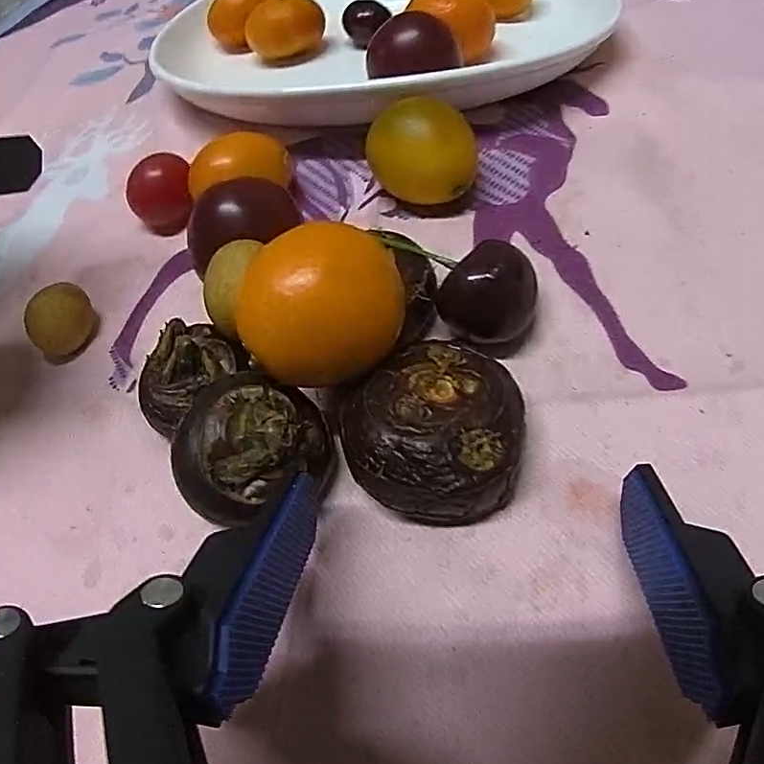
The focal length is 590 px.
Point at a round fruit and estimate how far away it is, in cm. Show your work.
Position in the image: (421, 147)
Edges: (365, 151), (475, 151)
Apparent size = 475 - 365 = 110 px
Actual size ≈ 3.8 cm
Depth = focal length * actual size / apparent size = 590 * 3.8 / 110 = 20.4 cm
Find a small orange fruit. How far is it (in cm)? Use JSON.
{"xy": [283, 30], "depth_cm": 26.2}
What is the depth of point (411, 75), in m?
0.199
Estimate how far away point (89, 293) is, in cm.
18.7
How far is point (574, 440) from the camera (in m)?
0.142
